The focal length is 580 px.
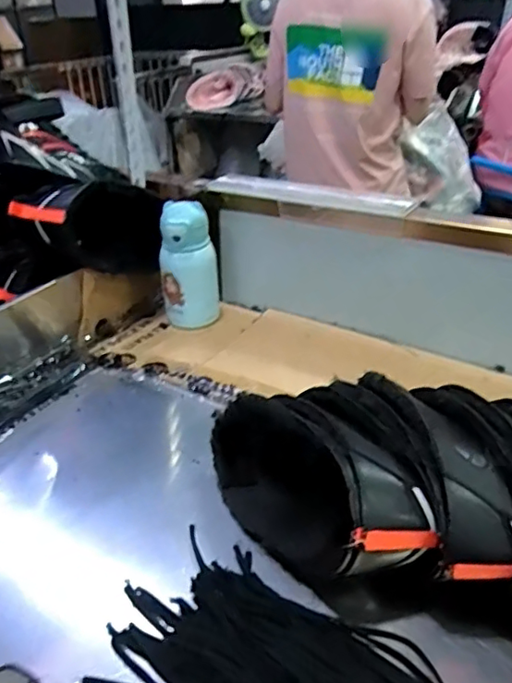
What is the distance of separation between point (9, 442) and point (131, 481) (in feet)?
0.53

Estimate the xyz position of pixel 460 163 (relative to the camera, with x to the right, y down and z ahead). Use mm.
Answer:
(564, -487, 1671)

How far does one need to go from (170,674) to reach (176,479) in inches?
8.29

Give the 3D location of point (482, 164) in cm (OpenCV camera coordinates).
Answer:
(71.9, -55.4, 192.4)

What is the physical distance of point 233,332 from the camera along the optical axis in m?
0.81

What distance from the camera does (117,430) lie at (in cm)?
65.4

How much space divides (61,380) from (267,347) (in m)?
0.27

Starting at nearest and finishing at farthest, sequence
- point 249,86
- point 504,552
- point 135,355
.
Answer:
point 504,552, point 135,355, point 249,86

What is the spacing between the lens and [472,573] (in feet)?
1.34

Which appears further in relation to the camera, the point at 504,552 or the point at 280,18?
the point at 280,18

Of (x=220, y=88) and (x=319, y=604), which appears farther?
(x=220, y=88)

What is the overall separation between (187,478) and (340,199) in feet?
1.34

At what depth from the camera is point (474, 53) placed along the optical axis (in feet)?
7.82

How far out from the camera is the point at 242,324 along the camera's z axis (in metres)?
0.83

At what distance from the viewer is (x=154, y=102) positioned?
8.884 feet

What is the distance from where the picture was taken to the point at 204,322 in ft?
2.74

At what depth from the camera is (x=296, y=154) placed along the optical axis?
162.1 centimetres

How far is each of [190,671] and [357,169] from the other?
1343 millimetres

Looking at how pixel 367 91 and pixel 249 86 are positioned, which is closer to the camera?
pixel 367 91

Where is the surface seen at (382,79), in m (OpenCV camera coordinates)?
(0.288, -0.595, 1.396)

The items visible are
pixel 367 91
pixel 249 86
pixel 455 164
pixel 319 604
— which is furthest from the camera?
pixel 249 86

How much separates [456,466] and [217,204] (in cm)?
54.7

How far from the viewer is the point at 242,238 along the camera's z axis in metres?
0.83
